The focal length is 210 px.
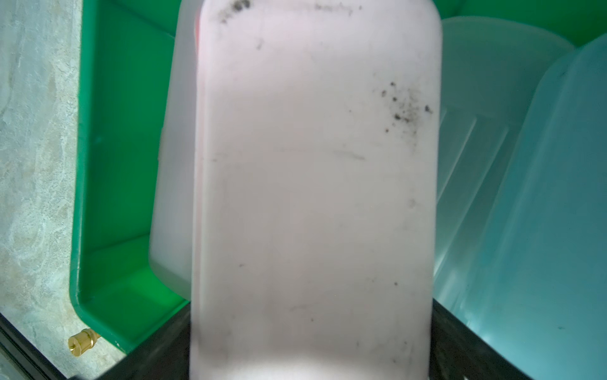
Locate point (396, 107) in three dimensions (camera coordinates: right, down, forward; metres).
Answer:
(0.029, -0.024, 0.068)

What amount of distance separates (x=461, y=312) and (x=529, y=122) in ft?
0.339

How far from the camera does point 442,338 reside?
74 mm

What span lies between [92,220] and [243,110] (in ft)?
0.508

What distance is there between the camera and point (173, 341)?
7.0 centimetres

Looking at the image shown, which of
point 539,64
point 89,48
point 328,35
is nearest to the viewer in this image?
point 328,35

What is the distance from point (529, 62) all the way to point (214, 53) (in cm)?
14.0

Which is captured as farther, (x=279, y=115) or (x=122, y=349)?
(x=122, y=349)

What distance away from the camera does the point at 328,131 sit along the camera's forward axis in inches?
2.71

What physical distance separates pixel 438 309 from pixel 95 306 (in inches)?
8.91

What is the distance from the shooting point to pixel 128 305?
0.539ft

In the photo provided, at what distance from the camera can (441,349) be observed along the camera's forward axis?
7.3 cm

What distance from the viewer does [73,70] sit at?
185mm

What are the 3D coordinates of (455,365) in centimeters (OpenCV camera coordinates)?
(5.0, 5.5, 7.1)

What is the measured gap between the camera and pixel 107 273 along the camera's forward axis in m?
0.165

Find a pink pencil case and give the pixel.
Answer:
[312, 180]

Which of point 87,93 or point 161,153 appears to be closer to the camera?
point 87,93

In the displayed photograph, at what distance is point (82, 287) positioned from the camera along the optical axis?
15.4 cm
